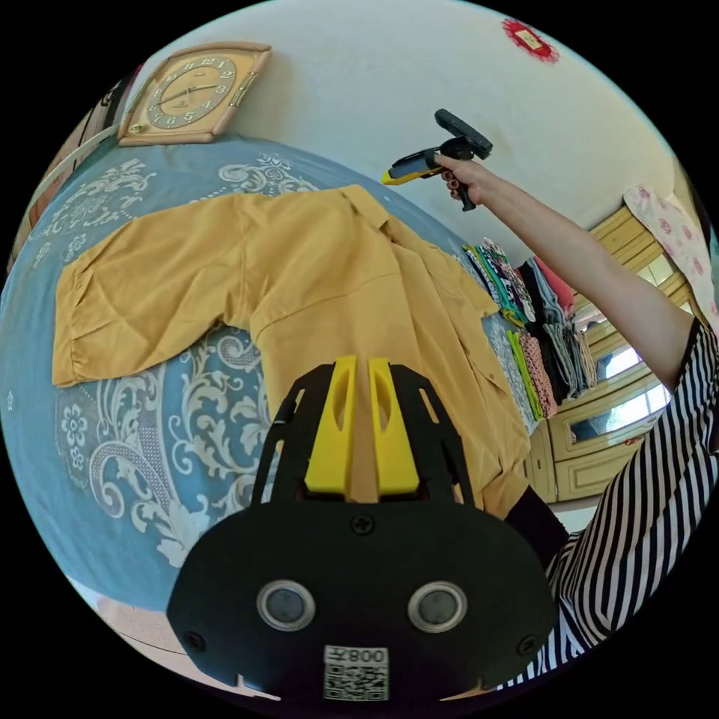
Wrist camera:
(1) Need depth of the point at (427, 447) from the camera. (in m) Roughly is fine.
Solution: 0.07
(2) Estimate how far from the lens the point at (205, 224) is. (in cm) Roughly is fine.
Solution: 21
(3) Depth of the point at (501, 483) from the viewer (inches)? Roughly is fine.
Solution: 14
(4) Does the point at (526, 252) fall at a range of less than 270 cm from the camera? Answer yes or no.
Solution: Yes.
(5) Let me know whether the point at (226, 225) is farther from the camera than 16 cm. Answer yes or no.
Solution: Yes.
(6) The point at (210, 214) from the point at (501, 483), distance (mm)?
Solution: 721
